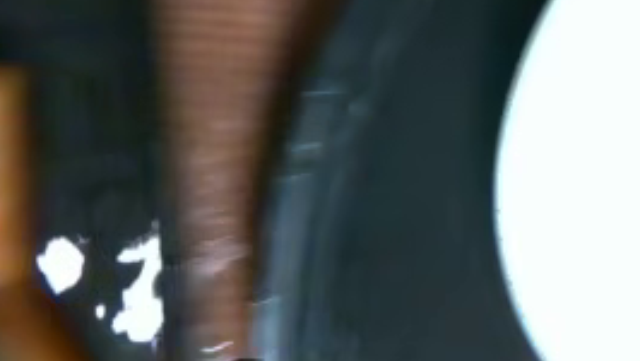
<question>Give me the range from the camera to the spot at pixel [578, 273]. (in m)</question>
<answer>0.207 m.</answer>
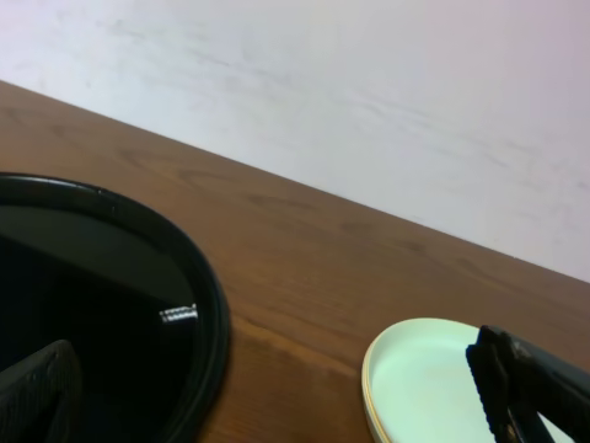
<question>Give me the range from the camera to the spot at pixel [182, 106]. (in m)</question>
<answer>0.594 m.</answer>
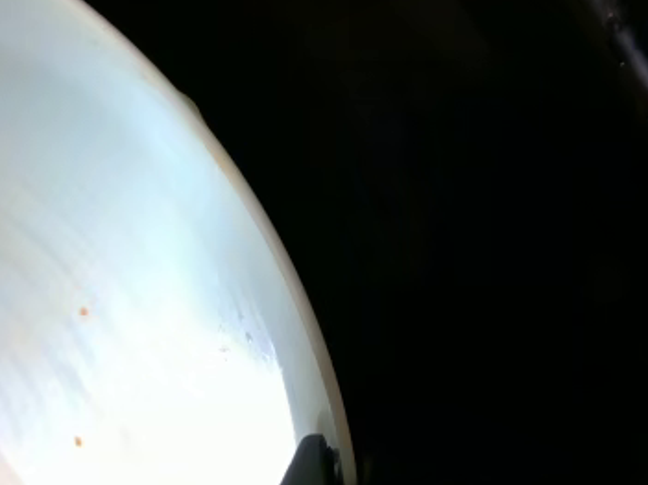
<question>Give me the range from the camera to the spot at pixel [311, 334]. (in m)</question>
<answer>0.093 m.</answer>
